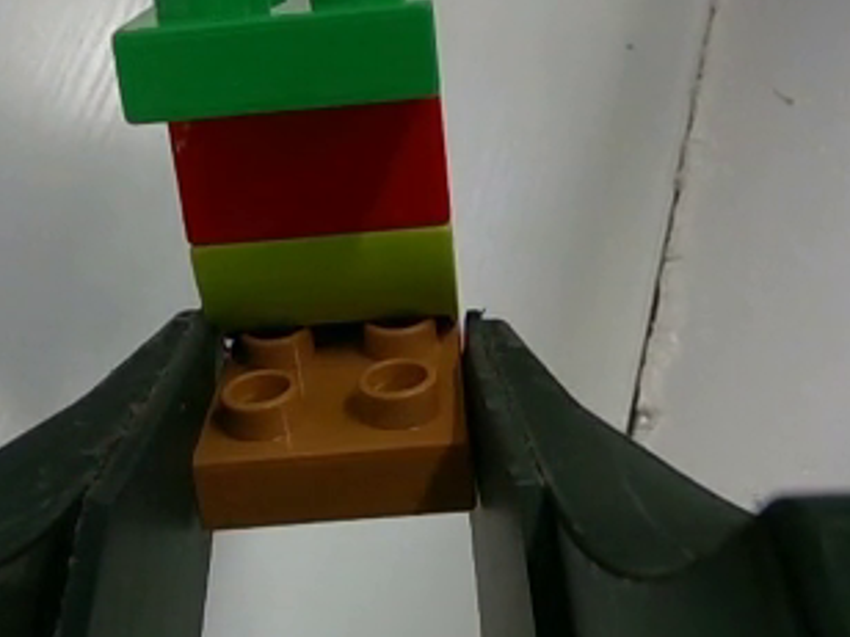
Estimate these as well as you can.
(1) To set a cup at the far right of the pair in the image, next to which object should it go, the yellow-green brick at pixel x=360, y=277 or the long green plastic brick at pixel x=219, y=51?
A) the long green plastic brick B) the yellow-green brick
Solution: B
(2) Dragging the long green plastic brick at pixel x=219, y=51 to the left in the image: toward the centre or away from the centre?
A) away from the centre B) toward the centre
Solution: A
